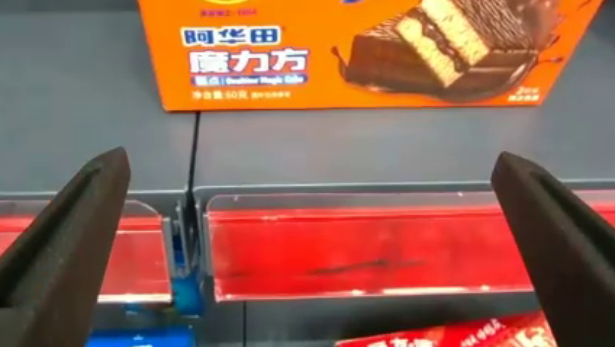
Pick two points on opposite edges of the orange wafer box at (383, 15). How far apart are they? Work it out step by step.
Physical size ~ 17.5 cm
Endpoints: (141, 15), (593, 15)
Size in the image = 593 - 141 = 452 px
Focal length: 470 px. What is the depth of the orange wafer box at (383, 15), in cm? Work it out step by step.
Distance from the camera = focal length * physical size / size in the image = 470 * 17.5 / 452 = 18.2 cm
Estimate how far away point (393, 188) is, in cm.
18.9
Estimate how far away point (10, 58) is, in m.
0.247
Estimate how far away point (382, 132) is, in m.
0.209
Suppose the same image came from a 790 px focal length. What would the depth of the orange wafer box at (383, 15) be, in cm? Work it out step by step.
Distance from the camera = focal length * physical size / size in the image = 790 * 17.5 / 452 = 30.6 cm
